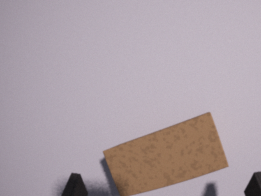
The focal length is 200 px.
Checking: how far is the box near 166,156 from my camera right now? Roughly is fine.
13cm

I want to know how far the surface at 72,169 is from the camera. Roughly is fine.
20cm

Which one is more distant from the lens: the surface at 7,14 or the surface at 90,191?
The surface at 7,14

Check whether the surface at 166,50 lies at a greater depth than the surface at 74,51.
No

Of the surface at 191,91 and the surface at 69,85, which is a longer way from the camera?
The surface at 69,85

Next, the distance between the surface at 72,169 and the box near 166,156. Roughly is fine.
12cm

